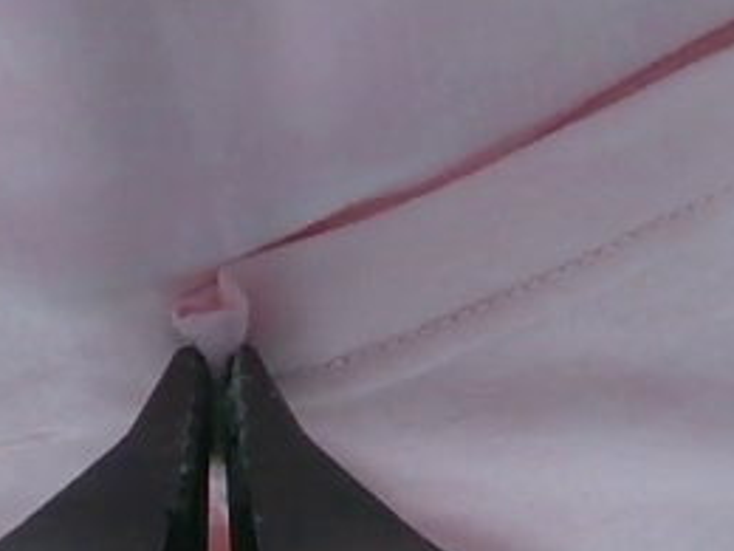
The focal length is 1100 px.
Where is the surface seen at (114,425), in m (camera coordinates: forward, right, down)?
(0.158, -0.037, 0.022)

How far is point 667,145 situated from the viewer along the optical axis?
0.479 feet

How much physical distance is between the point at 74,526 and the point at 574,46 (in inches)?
3.35

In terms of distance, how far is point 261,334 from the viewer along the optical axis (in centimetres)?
15.2

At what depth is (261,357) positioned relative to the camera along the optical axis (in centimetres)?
15.3

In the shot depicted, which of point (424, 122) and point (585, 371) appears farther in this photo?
point (585, 371)

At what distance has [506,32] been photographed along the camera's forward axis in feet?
0.441

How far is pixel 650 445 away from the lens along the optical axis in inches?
6.72

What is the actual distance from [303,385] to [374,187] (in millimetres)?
31

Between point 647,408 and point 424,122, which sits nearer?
point 424,122

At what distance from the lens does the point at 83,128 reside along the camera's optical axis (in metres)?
0.132

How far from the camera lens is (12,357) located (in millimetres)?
149

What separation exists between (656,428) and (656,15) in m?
0.063

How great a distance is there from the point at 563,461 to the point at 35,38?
0.325 feet

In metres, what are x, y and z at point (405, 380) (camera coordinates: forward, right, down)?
(0.158, 0.005, 0.015)

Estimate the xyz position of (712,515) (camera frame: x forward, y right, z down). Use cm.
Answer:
(18.1, 5.4, 3.8)

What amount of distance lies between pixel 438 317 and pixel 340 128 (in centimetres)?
3.2

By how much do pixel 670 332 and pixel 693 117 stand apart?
0.106 ft

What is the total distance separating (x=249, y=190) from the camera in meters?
0.140

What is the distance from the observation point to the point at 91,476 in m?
0.100
